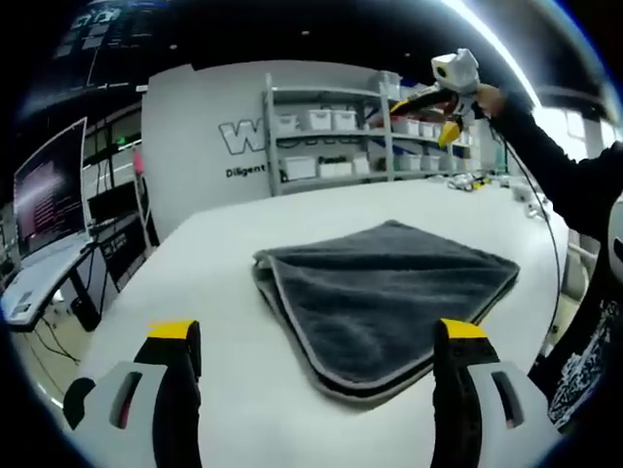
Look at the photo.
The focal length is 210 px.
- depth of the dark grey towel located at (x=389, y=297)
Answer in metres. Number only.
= 0.234
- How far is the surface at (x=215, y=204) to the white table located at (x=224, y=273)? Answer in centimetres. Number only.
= 247.9
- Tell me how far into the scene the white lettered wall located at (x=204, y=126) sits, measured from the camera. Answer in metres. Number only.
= 2.168
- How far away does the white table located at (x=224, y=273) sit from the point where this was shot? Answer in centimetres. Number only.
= 35.7
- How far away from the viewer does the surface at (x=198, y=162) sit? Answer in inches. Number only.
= 89.3
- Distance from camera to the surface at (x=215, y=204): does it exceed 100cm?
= Yes
